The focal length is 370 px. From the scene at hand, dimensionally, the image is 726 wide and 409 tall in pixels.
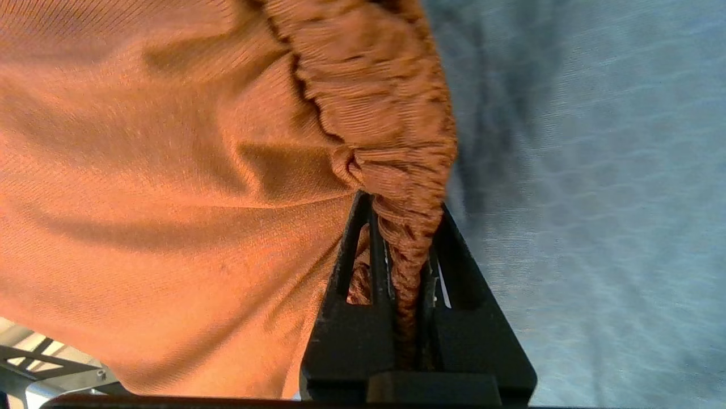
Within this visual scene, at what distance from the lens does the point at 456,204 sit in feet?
0.359

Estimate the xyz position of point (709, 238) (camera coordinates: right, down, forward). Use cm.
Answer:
(8.7, 0.8, 8.9)

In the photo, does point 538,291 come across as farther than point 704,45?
Yes

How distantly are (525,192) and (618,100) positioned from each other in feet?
0.096

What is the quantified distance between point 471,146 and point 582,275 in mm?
48

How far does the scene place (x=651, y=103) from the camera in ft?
0.257

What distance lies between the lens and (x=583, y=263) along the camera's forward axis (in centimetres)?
9.9

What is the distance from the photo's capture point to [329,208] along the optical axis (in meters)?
0.130

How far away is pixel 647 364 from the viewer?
0.109 m

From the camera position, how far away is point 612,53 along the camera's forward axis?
3.02 inches

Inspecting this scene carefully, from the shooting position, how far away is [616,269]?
98 millimetres

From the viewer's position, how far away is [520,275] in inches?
4.19

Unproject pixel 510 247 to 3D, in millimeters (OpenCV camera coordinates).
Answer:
(42, 12, 104)

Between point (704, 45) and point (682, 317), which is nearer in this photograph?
point (704, 45)

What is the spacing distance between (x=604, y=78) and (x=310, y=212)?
95mm

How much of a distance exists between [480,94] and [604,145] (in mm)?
32

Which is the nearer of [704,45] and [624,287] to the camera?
[704,45]
